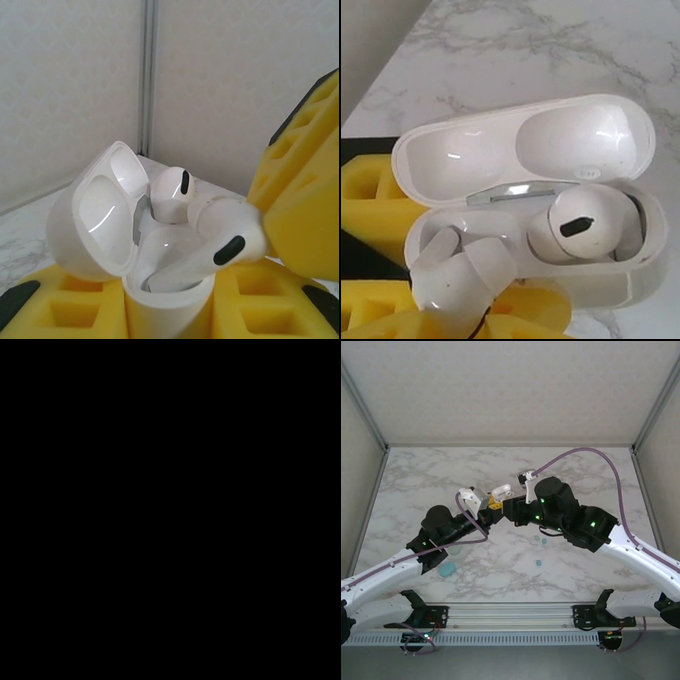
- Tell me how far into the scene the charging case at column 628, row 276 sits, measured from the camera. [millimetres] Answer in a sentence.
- The camera sees the charging case at column 628, row 276 at a depth of 97 millimetres.
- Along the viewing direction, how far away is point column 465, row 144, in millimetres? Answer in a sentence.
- Looking through the camera, point column 465, row 144 is about 112 millimetres away.
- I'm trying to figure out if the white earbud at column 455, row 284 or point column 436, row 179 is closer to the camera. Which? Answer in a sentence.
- Looking at the white earbud at column 455, row 284 and point column 436, row 179, the camera sits closer to the white earbud at column 455, row 284.
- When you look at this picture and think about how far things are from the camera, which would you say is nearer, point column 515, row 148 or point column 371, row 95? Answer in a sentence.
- Between point column 515, row 148 and point column 371, row 95, the one that comes first in depth is point column 515, row 148.
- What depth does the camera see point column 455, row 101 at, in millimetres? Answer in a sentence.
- As far as I can tell, point column 455, row 101 is 602 millimetres from the camera.
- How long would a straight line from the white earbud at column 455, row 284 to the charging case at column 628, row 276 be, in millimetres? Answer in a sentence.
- Going straight from the white earbud at column 455, row 284 to the charging case at column 628, row 276 covers 35 millimetres.
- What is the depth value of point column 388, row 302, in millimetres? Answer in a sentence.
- From where the picture was taken, point column 388, row 302 is about 105 millimetres away.
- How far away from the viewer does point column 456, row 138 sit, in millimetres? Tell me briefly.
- Point column 456, row 138 is at a depth of 111 millimetres.
